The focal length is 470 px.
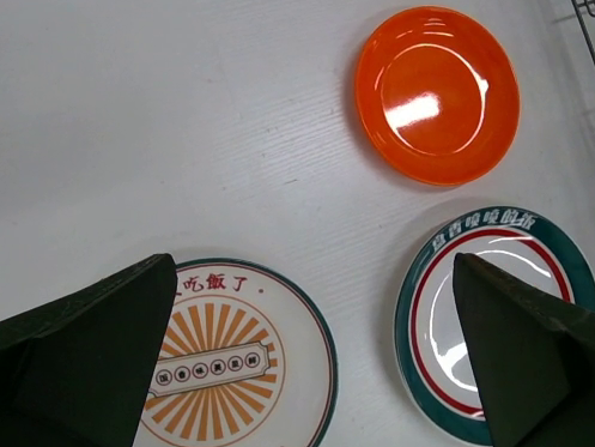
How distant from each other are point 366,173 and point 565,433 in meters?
0.314

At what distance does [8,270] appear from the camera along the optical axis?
0.331 meters

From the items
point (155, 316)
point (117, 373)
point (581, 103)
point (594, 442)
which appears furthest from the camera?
point (581, 103)

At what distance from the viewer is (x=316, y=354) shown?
0.365 meters

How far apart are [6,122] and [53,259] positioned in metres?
0.100

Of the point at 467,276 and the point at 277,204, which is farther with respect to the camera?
the point at 277,204

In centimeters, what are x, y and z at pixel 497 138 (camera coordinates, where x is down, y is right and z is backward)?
(-7.4, 17.3, -39.3)

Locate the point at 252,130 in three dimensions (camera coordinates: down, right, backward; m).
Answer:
(-0.072, -0.035, -0.365)

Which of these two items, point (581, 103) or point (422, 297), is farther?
point (581, 103)

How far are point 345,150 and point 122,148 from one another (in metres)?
0.168

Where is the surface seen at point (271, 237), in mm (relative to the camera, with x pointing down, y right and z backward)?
(11, -20, -364)

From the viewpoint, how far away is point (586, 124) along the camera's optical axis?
423 millimetres

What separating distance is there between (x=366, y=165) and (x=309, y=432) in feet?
0.700

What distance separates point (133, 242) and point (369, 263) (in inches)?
7.08

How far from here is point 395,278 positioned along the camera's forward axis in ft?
1.252

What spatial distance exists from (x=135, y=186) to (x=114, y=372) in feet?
0.838

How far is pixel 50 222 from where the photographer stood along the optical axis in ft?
1.103

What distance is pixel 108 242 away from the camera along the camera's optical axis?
0.342 m

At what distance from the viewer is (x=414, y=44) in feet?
1.267

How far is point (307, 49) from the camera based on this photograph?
37.5cm

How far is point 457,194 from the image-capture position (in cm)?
39.5

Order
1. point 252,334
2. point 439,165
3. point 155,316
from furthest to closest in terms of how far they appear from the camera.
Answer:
point 439,165, point 252,334, point 155,316

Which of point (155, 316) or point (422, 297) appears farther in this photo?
point (422, 297)
